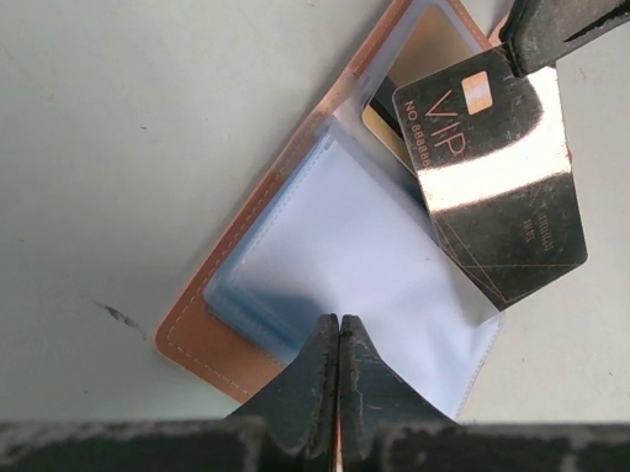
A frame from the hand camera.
The breadth of the black VIP credit card is about 48 millimeters.
As far as I can tell, the black VIP credit card is 160 millimeters from the camera.
The estimated length of the black VIP credit card is 79 millimeters.
